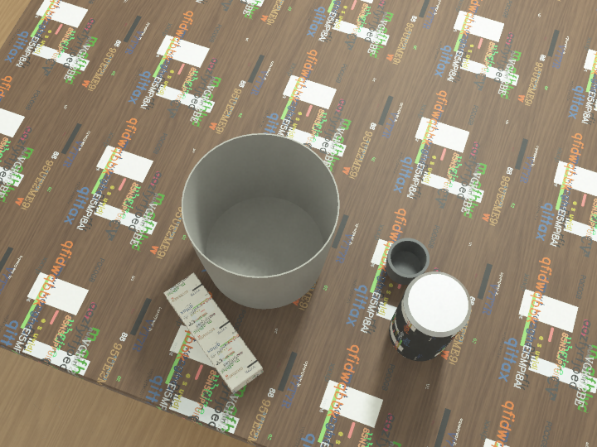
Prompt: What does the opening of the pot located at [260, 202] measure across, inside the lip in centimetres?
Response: 15 centimeters

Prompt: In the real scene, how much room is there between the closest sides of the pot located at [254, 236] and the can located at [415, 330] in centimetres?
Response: 9 centimeters

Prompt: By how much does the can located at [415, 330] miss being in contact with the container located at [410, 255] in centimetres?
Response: 2 centimeters

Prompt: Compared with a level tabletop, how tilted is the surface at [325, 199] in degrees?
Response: 87 degrees

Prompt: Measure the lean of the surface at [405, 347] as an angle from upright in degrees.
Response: 0 degrees

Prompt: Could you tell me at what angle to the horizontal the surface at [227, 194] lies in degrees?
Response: 86 degrees

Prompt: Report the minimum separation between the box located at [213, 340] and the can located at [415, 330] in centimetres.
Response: 14 centimeters

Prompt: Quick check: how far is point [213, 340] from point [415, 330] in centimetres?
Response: 22 centimeters

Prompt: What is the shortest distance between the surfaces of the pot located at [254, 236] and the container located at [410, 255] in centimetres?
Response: 7 centimeters

